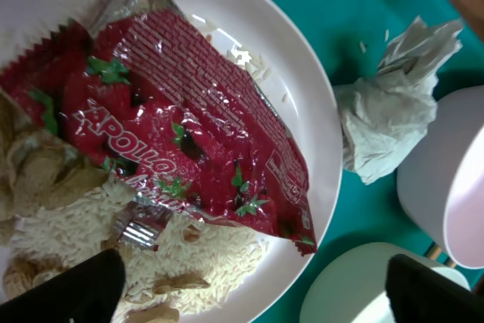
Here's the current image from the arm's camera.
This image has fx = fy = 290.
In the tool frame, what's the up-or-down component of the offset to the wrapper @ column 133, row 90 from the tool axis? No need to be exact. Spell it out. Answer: fifty-three millimetres up
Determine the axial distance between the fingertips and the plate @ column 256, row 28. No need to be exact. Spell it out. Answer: sixty-four millimetres
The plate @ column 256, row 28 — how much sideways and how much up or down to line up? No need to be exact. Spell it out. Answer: one millimetre right / sixty-nine millimetres up
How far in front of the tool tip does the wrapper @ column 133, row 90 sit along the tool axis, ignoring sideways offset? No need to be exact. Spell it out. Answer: eighteen millimetres
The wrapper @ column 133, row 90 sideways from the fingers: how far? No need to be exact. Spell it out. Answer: thirty-six millimetres left
